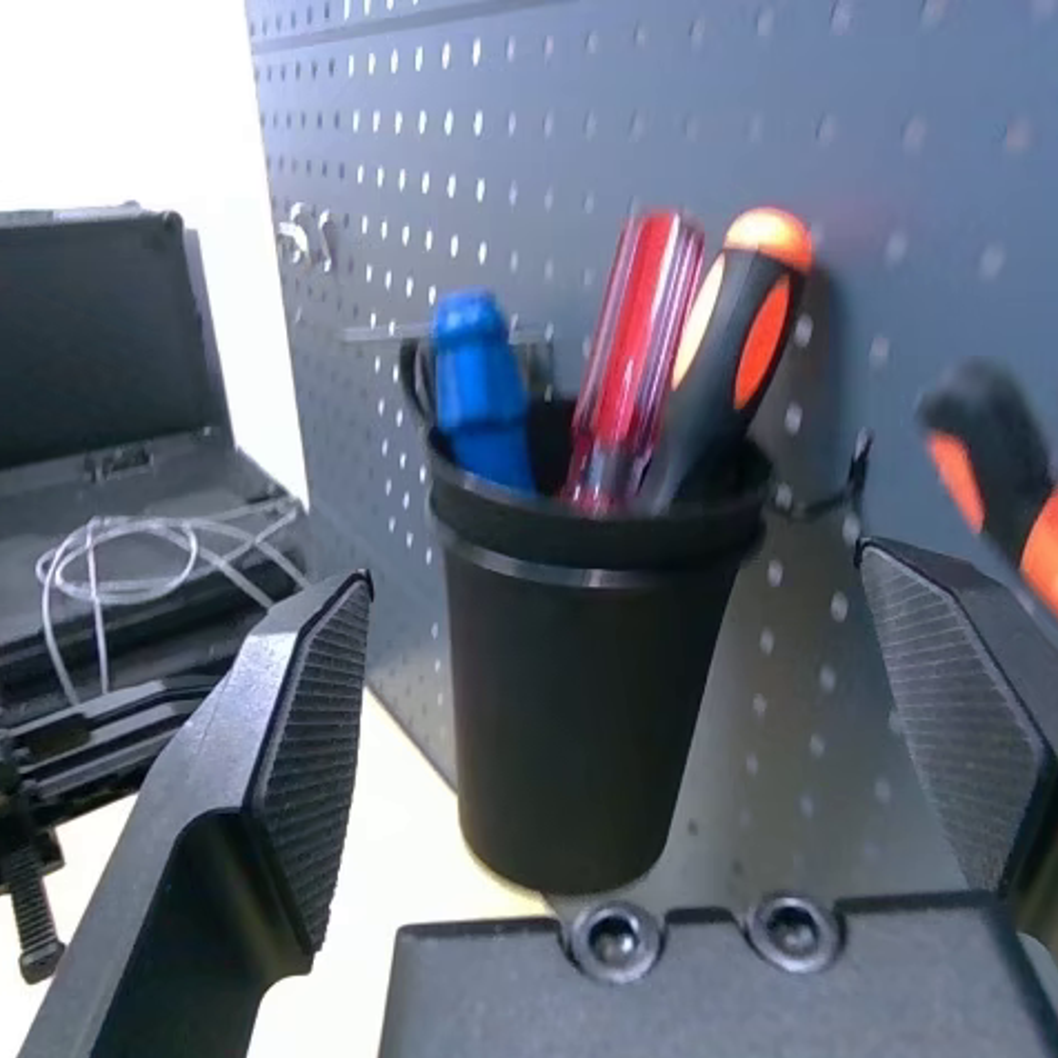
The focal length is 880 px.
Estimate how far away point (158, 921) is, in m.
0.07
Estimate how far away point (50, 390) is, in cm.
112.4
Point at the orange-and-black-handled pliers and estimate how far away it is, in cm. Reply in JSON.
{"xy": [983, 432], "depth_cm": 14.5}
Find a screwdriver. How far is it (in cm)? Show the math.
Location: (750, 294)
Endpoints: (678, 347), (767, 382)
Apparent size = √((767 − 678)² + (382 − 347)²) = 96 px
Real size ≈ 2.4 cm
Depth = focal length × real size ÷ apparent size = 880 × 2.4 ÷ 96 = 22.0 cm
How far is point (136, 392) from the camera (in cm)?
117.8
